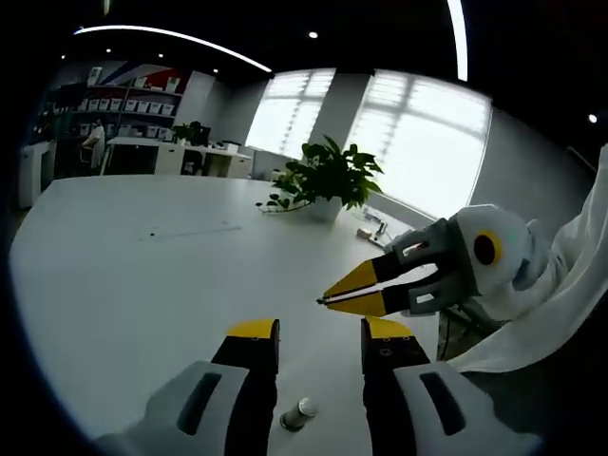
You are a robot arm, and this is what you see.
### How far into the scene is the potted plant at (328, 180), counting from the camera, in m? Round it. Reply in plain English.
It's roughly 0.8 m from the lens.

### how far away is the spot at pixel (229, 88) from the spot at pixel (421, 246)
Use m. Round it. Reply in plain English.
Around 6.0 m.

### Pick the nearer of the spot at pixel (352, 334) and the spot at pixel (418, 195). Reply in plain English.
It looks like the spot at pixel (352, 334) is nearer.

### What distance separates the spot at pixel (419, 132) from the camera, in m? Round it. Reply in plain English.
2.0 m from the camera.

